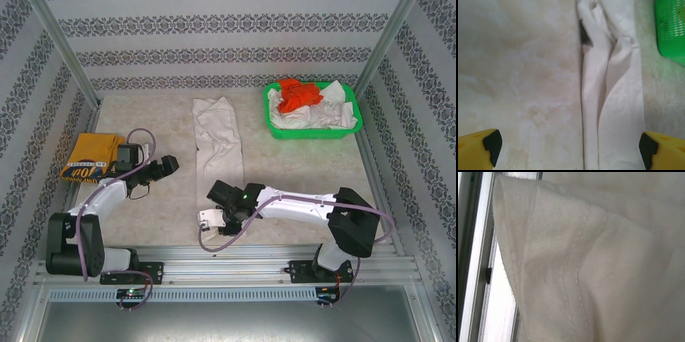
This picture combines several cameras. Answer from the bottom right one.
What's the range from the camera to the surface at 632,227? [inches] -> around 5.4 inches
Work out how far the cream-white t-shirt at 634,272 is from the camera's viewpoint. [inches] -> around 5.4 inches
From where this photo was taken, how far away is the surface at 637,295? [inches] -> around 5.5 inches
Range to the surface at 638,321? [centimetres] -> around 14.1 centimetres
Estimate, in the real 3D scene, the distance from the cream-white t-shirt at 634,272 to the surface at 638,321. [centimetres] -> around 2.9 centimetres
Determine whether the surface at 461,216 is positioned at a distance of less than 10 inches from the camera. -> yes
